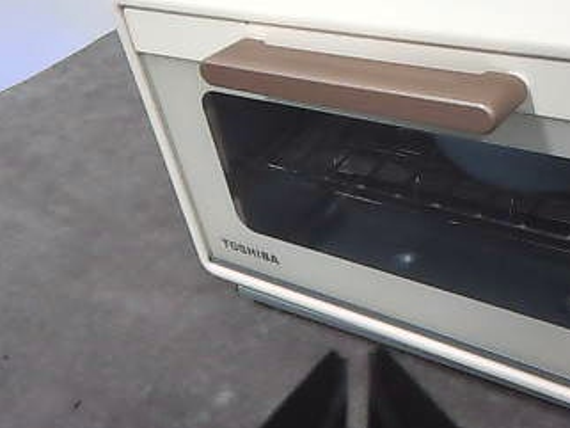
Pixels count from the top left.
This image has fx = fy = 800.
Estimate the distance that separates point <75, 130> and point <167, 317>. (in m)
0.298
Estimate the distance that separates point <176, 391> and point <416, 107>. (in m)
0.244
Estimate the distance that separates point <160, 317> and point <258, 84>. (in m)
0.220
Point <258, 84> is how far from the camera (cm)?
32.7
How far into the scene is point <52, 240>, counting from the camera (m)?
0.596
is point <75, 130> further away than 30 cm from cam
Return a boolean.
True
